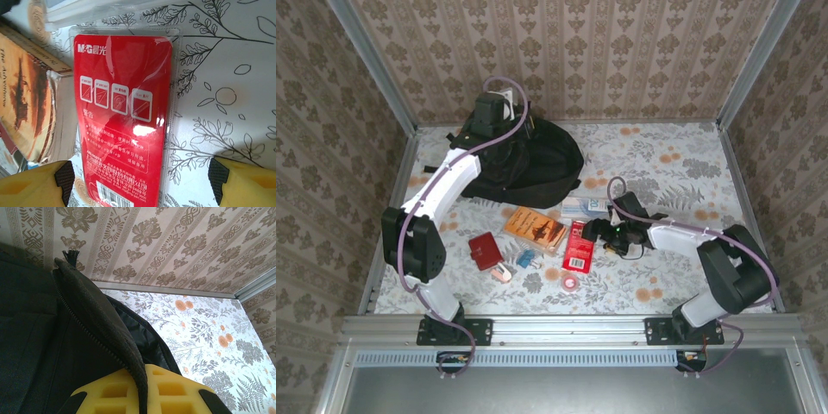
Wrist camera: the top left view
Measured at the fingertips, my distance to the red pack at (123, 117) is 3 cm.
